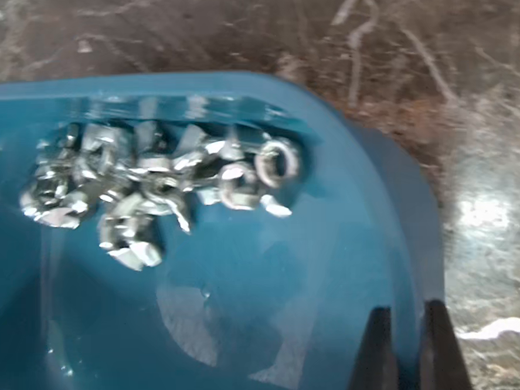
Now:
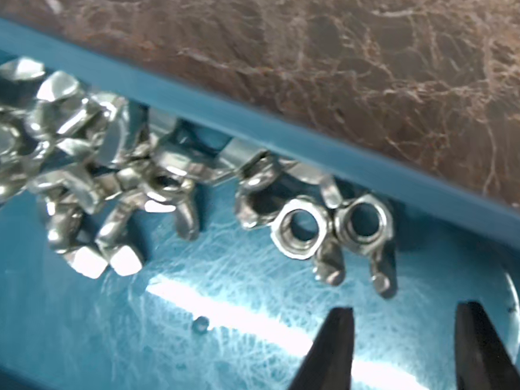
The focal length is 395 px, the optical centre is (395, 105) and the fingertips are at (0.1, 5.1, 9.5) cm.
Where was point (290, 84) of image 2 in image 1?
[149, 8]
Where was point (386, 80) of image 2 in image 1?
out of view
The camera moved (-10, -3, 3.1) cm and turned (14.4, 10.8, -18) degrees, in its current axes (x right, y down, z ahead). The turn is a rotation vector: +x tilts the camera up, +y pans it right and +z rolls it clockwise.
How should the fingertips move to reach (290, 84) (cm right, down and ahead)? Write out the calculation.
Same point in image 1: (149, 8)
Lens distortion: small
Without the rotation = (149, 8) rotated by (-14.4, -10.8, 18) degrees = (83, 13)
Parallax in x = 83 - 290 = -207 px
Pixels from centre = 83 - 395 = -312 px
Depth = (focal length * move right - pixels from centre * move ahead) / parallax = (395 * (-10) - (-312) * 3.1) / (-207) = (-3950 - (-967.2)) / (-207) = -2982.8 / (-207) = 14.4 cm
Right of the camera = (x - centre x) * depth / focal length = (290 - 395) * 14.4 / 395 = -3.8 cm
Down from the camera = (y - centre y) * depth / focal length = (84 - 105) * 14.4 / 395 = -0.8 cm
From the fingertips = (right, down, depth) - fingertips = (-3.8, -0.8, 14.4) - (0.1, 5.1, 9.5) = (-3.9, -5.9, 4.9) cm
Is that point where the fingertips would close? no
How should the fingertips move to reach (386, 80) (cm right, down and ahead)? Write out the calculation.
Same point in image 1: out of view, so can't triangulate
Estimated depth ~ 13.9 cm
Right of the camera = (x - centre x) * depth / focal length = (386 - 395) * 13.9 / 395 = -0.3 cm
Down from the camera = (y - centre y) * depth / focal length = (80 - 105) * 13.9 / 395 = -0.9 cm
From the fingertips = (right, down, depth) - fingertips = (-0.3, -0.9, 13.9) - (0.1, 5.1, 9.5) = (-0.4, -6.0, 4.4) cm
Is that point where the fingertips would close? no
